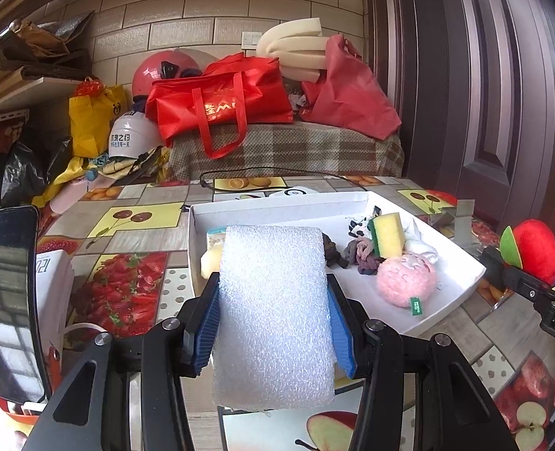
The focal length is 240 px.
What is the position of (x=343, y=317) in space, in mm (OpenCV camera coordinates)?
(25, 34, 83)

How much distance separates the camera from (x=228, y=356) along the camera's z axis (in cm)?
8.6

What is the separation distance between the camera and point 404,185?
0.550 m

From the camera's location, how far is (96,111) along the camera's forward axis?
0.522 m

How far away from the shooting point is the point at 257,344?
0.089m

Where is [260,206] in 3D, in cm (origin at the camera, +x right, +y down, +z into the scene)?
(-2.4, -2.7, 32.6)

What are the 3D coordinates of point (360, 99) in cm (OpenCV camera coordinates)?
(24.1, -36.1, 59.3)

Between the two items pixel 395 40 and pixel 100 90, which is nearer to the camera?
pixel 100 90

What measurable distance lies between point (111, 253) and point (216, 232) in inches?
6.59

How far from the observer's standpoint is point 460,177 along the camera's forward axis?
0.653 m

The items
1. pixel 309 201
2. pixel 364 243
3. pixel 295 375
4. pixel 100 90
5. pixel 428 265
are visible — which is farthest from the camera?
pixel 100 90

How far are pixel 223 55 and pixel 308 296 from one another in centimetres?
97.1

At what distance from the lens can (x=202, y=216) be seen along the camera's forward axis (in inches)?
11.95

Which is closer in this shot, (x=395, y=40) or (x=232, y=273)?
(x=232, y=273)

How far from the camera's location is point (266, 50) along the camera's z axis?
0.591 metres

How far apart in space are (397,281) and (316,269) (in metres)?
0.124

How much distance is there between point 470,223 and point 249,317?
0.423 metres

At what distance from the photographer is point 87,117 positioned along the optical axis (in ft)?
1.647

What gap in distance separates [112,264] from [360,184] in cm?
52.4

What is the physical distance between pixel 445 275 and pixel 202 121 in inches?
23.29

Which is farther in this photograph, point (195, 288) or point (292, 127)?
point (292, 127)

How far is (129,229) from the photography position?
0.317 metres

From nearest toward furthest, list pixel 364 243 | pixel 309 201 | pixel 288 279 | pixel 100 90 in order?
pixel 288 279 → pixel 364 243 → pixel 309 201 → pixel 100 90
